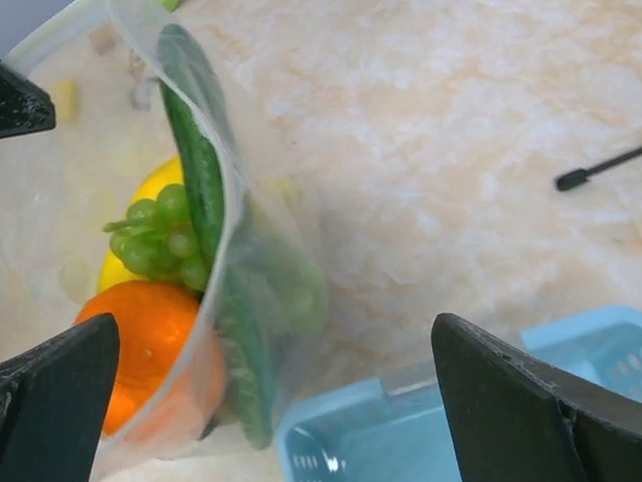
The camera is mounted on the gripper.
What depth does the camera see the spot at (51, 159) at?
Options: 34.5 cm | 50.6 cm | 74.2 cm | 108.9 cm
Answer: 50.6 cm
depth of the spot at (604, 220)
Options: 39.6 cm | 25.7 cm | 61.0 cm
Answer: 39.6 cm
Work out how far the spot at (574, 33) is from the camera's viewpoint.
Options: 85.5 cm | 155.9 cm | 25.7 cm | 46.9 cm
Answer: 46.9 cm
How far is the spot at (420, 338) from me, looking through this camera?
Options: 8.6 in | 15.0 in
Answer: 15.0 in
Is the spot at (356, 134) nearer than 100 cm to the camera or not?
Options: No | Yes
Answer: Yes
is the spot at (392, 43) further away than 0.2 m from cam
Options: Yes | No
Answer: Yes
